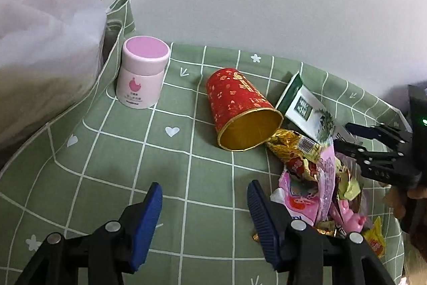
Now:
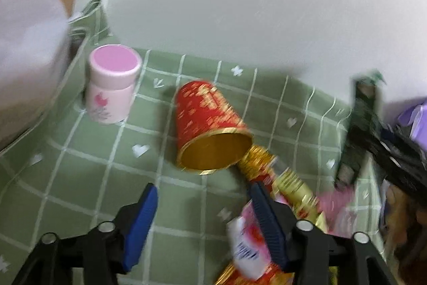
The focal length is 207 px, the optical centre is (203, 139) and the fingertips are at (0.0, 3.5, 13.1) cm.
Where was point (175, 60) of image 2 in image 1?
[198, 51]
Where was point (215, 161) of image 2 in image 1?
[248, 139]
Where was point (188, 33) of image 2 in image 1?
[209, 26]
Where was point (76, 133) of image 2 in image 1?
[109, 118]
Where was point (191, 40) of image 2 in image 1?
[211, 32]
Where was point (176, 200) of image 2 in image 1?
[210, 176]
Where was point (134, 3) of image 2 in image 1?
[157, 0]
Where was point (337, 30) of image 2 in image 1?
[344, 19]
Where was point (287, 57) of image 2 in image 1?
[300, 45]
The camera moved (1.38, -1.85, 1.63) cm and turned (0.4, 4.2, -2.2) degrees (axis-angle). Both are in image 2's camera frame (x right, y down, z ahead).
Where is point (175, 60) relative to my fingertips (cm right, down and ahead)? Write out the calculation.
Match in image 1: (198, 51)
Lens distortion: too large to triangulate
Estimated depth ≈ 25.4 cm
Right of the camera ≈ -3.7 cm
Down from the camera ≈ -10.2 cm
From the fingertips = (right, down, depth) − fingertips = (-3.7, -10.2, 25.4) − (0.0, 3.5, 13.1) = (-3.7, -13.7, 12.3) cm
Between the fingers? no
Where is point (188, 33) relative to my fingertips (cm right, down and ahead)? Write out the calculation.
Match in image 1: (209, 26)
Lens distortion: too large to triangulate
Estimated depth ≈ 23.5 cm
Right of the camera ≈ -1.9 cm
Down from the camera ≈ -13.2 cm
From the fingertips = (right, down, depth) − fingertips = (-1.9, -13.2, 23.5) − (0.0, 3.5, 13.1) = (-1.9, -16.7, 10.4) cm
Between the fingers? no
